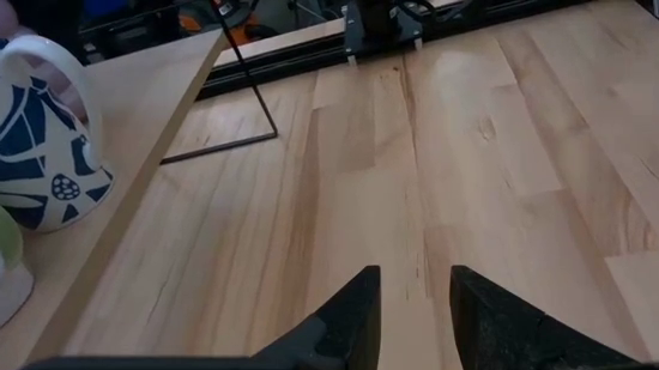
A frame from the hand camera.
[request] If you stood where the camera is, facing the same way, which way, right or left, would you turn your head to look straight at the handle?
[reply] left
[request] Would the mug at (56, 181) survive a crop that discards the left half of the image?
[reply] no
